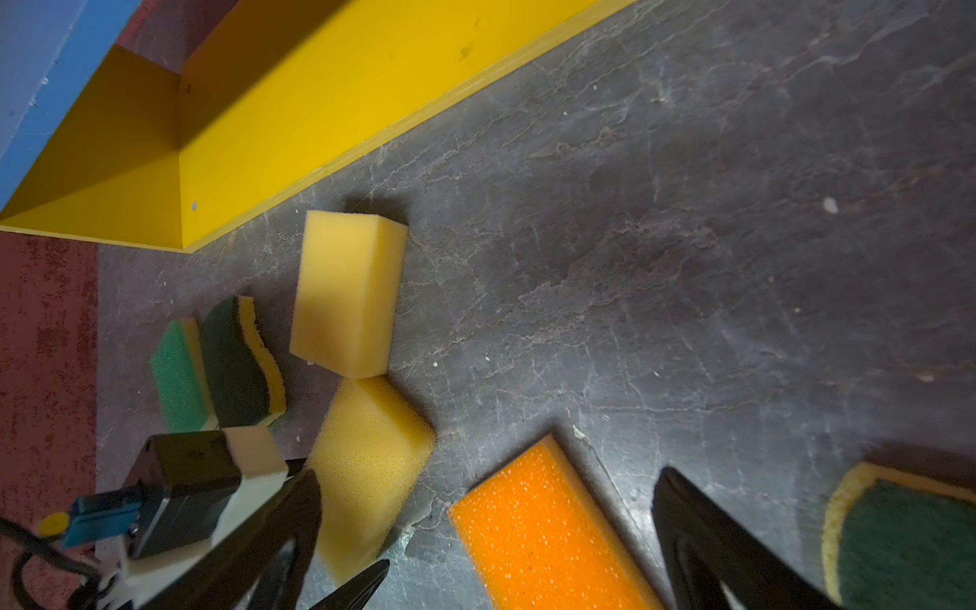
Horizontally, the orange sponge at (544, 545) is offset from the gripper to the right.
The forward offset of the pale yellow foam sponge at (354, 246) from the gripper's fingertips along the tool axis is 0.15 meters.
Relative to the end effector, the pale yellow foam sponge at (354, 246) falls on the left.
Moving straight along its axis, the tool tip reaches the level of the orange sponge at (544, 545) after 0.04 meters.
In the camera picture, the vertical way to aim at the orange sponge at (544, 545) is down.
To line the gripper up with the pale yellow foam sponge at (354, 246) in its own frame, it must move 0.02 meters up.
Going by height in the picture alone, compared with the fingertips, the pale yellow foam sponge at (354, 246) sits higher.
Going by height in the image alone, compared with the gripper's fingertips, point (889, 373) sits higher.
